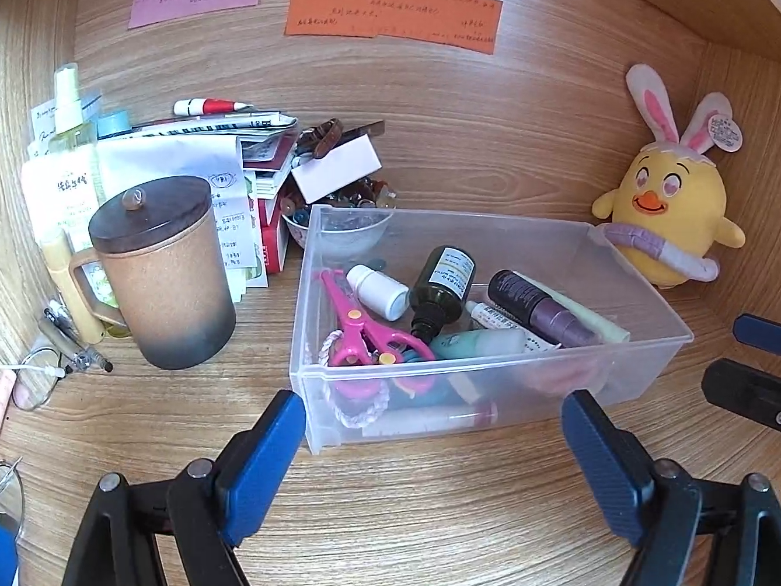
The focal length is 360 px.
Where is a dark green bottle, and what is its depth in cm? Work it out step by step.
Location: (439, 293)
Endpoints: (415, 282), (463, 307)
Apparent span = √((463 - 415)² + (307 - 282)²) = 54 px
Physical span ≈ 4.0 cm
Depth = focal length × physical span / apparent span = 360 × 4.0 / 54 = 26.7 cm
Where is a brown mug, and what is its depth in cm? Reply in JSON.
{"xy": [153, 235], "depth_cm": 14.7}
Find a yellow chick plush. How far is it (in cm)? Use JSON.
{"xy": [666, 209], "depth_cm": 32.9}
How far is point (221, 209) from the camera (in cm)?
23.5
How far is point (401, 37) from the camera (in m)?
0.279
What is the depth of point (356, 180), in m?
0.317
